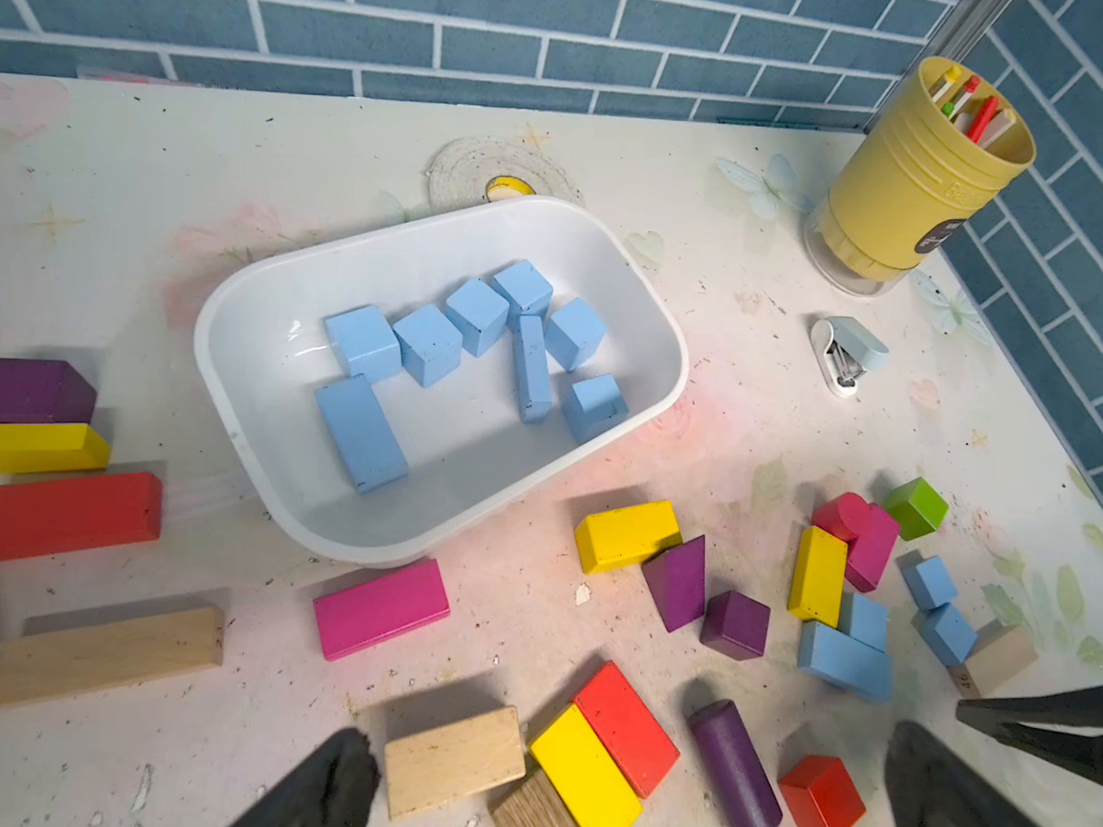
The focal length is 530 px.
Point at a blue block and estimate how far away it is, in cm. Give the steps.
Pixel: (373, 459)
Edges: (336, 382), (385, 483)
Apparent size = √((385 − 336)² + (483 − 382)²) = 112 px
True size ≈ 6.3 cm
Depth = focal length × true size / apparent size = 530 × 6.3 / 112 = 29.8 cm
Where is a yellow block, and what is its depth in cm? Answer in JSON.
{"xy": [593, 788], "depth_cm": 26.4}
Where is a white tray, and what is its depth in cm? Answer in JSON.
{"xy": [478, 455], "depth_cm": 32.8}
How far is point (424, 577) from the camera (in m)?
0.279
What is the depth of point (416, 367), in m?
0.321
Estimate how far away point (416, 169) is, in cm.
40.9
